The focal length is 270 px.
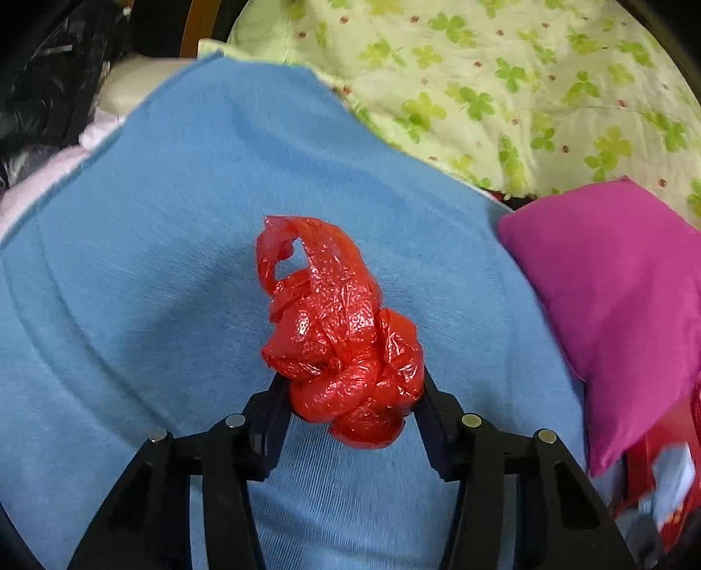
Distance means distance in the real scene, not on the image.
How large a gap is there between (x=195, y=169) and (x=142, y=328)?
169 millimetres

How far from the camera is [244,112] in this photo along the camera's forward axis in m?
0.249

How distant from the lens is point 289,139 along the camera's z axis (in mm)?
265

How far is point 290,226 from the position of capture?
3.76 inches

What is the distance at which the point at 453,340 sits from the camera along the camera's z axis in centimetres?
18.5

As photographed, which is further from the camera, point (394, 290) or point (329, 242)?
point (394, 290)

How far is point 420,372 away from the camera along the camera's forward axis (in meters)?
0.093

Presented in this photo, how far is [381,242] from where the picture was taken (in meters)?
0.221

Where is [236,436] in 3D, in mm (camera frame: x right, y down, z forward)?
(-33, 40, 67)

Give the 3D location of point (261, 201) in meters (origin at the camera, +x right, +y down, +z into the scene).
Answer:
(-0.074, -0.084, 0.207)

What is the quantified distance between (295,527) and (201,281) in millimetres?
150

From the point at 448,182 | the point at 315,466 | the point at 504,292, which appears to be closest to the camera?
the point at 315,466

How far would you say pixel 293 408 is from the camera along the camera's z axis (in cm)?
9.2

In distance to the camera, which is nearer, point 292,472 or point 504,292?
point 292,472

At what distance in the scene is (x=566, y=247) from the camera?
9.03 inches

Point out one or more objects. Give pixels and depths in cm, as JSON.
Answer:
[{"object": "blue fleece blanket", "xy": [154, 271], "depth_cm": 14.1}]

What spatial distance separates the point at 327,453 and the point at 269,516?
1.82 inches
